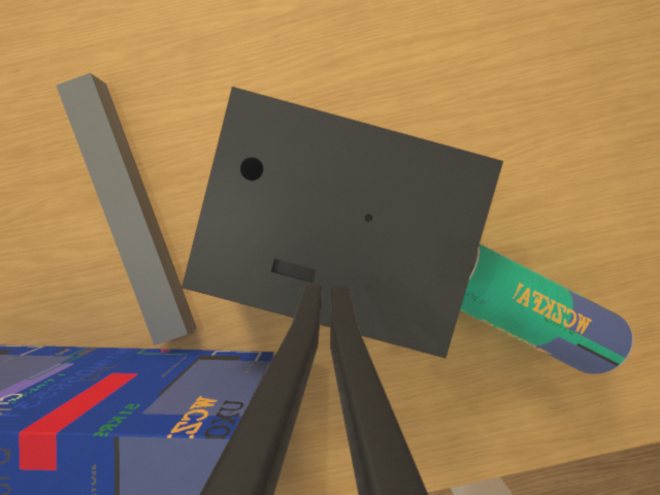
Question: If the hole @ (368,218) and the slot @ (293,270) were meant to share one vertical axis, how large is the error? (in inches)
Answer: 2.2

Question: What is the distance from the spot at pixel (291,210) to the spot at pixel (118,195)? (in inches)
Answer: 6.4

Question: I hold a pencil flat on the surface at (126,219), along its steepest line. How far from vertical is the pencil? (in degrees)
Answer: 90

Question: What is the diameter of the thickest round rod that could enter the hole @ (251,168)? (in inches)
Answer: 0.6

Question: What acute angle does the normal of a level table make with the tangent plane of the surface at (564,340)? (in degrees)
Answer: 64

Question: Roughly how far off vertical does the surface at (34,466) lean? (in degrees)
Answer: 90

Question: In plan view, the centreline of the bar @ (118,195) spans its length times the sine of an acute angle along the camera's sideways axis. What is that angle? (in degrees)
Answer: 21

